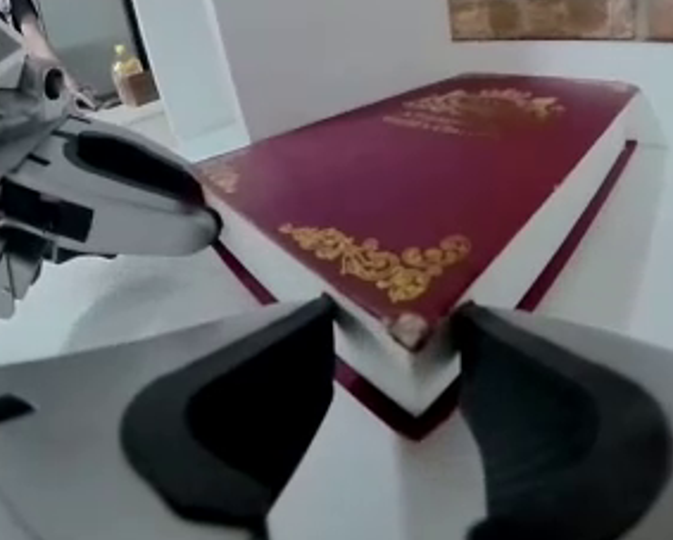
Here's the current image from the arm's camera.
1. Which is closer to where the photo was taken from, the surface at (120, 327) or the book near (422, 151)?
book near (422, 151)
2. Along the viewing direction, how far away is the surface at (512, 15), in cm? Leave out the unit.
28.3
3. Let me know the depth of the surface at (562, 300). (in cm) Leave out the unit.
14.7
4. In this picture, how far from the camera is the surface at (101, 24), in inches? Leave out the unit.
66.4
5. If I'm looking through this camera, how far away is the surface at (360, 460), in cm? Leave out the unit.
13.1
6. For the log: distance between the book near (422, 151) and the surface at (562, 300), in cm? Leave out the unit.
9.4
